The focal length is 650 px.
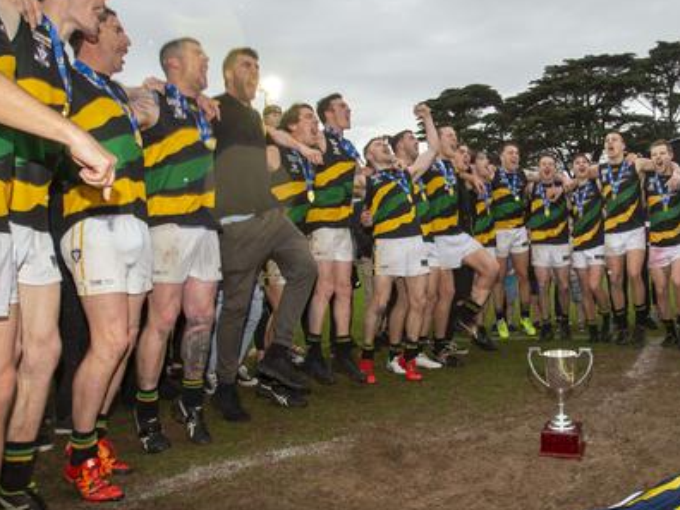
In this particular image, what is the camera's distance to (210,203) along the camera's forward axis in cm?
522

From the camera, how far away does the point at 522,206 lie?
1043cm

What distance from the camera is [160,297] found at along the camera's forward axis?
4.89m

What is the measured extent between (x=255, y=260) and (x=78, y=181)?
7.26 ft

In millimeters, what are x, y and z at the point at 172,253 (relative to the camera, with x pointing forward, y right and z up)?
(4900, -1211, 12)

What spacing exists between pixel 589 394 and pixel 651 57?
56.3 m

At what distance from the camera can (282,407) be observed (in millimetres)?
6002

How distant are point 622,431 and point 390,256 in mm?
3403

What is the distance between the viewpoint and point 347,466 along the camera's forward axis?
13.7 ft

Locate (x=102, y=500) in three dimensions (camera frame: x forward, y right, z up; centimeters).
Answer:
(386, -134, -140)

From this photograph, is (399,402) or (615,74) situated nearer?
(399,402)

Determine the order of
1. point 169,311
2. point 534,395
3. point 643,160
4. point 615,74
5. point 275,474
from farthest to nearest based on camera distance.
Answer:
point 615,74 → point 643,160 → point 534,395 → point 169,311 → point 275,474

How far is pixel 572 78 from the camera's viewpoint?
5216 cm

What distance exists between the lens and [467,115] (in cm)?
5711

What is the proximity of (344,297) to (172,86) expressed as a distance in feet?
9.95

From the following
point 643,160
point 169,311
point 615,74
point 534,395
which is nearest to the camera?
point 169,311

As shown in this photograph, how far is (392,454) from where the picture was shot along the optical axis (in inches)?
172

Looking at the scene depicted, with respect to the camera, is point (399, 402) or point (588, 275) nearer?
point (399, 402)

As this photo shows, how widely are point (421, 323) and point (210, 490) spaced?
395 centimetres

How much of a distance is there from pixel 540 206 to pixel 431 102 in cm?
5078

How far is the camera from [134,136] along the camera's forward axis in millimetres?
4268

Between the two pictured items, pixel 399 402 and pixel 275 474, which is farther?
pixel 399 402

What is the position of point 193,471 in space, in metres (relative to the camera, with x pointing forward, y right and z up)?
(4.30, -0.93, -1.40)
